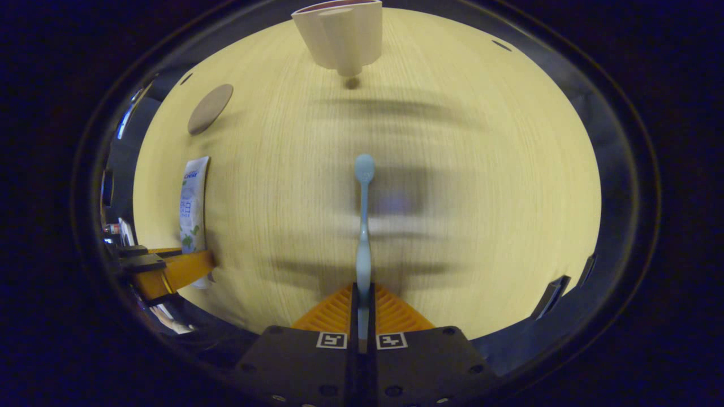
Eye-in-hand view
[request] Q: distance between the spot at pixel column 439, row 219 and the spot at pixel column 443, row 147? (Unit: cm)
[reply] 6.8 centimeters
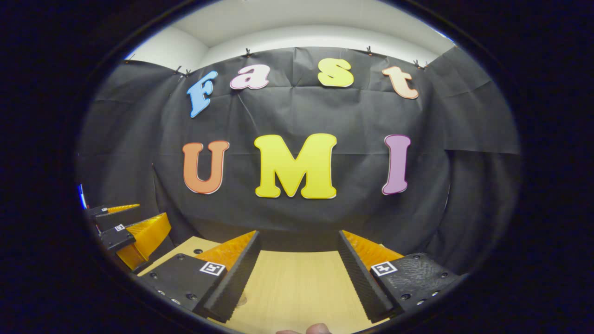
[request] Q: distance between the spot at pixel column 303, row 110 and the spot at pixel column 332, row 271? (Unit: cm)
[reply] 80.5 centimeters
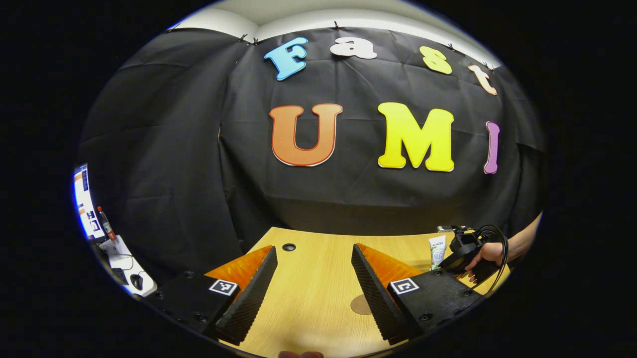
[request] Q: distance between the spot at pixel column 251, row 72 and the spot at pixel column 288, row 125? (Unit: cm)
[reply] 44.4 centimeters
